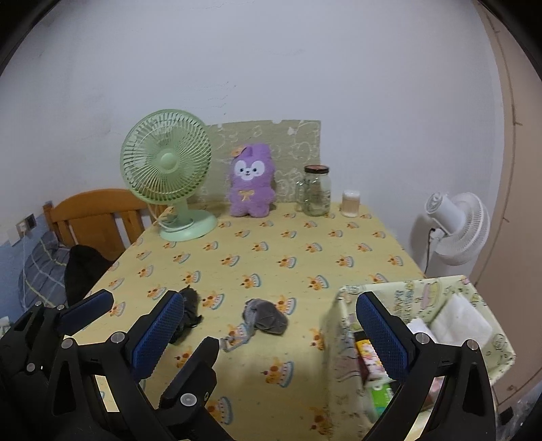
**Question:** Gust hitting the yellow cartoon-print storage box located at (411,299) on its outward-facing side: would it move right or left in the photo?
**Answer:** left

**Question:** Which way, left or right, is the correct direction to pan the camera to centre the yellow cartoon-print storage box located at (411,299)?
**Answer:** right

